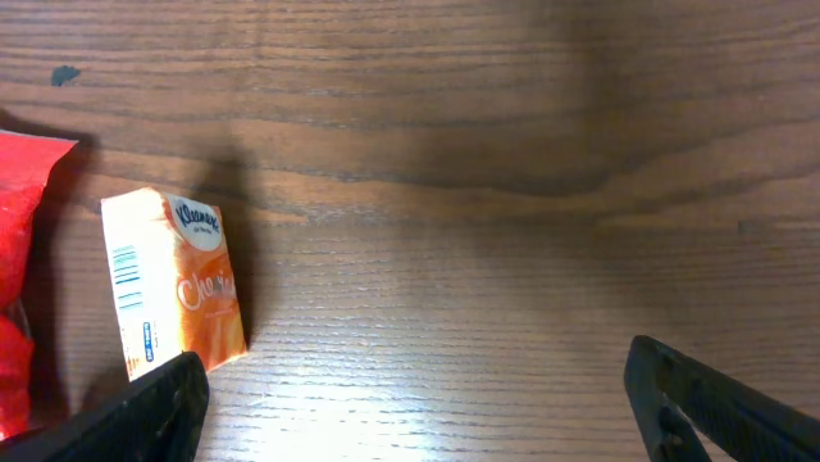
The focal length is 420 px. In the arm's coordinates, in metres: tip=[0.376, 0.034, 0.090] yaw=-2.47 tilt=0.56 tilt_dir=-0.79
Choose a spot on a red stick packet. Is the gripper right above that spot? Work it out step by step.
Red stick packet: at (30, 153)
Spot straight below the gripper: (421, 332)
Offset right in the picture ~ -0.183 m
Offset up in the picture ~ 0.082 m
Picture right, in the arm's axes = (cos(yaw), sin(yaw)) = (cos(-2.47), sin(-2.47)) = (-0.783, -0.622)
Picture up, in the arm's axes = (-sin(yaw), cos(yaw)) = (0.622, -0.783)
Move = offset right * picture right + offset up * picture up = -0.183 * (-0.783, -0.622) + 0.082 * (0.622, -0.783) = (0.194, 0.050) m
New position = tip + move = (0.376, 0.034) + (0.194, 0.050) = (0.570, 0.084) m
Length of the move = sqrt(0.194**2 + 0.050**2) = 0.200 m
Lined up (within 0.02 m)? 0.200 >= 0.02, so no
